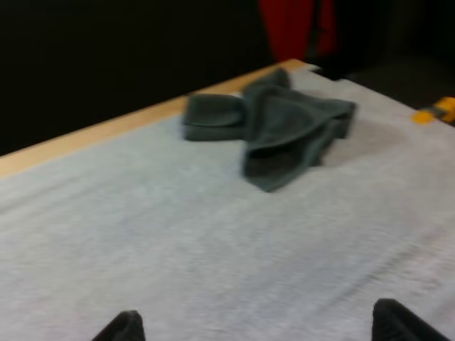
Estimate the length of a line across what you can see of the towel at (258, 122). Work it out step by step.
Actual size ≈ 20.2 cm
Endpoints: (199, 94), (323, 153)
Apparent size = √((323 − 199)² + (153 − 94)²) = 137 px
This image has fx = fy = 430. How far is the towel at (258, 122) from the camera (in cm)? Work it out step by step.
Depth = focal length × actual size ÷ apparent size = 430 × 20.2 ÷ 137 = 63.4 cm
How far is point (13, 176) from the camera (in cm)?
54.7
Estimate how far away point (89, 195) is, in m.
0.521
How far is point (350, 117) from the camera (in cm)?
60.8
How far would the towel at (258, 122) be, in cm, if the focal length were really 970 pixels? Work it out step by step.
Depth = focal length × actual size ÷ apparent size = 970 × 20.2 ÷ 137 = 143.0 cm
